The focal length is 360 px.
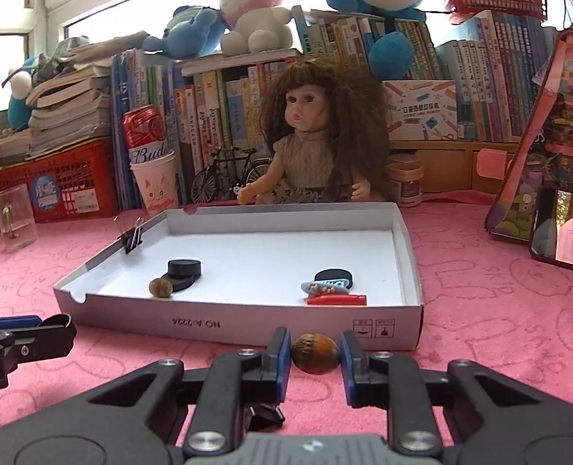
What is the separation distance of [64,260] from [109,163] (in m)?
0.257

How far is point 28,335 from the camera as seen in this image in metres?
0.158

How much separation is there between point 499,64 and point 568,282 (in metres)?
0.402

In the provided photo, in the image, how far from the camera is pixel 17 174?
0.649 metres

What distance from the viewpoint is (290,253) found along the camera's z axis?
386 millimetres

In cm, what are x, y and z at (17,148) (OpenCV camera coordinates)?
(-57.6, -18.5, 60.3)

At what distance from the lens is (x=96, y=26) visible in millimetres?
770

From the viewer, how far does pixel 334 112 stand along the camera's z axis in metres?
0.457

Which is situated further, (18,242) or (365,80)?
(18,242)

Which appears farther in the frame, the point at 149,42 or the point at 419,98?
the point at 149,42

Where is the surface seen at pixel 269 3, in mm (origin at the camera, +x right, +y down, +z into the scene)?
(-41, -433, 589)

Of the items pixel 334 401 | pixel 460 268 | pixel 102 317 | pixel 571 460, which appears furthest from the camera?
pixel 460 268

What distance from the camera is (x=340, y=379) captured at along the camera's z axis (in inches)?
8.13

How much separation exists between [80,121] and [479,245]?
0.679 metres

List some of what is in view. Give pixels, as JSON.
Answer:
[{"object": "brown nut", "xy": [315, 353]}]

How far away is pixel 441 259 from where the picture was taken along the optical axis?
1.126ft

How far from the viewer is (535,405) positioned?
2.17 inches

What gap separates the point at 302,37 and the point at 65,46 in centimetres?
57.1
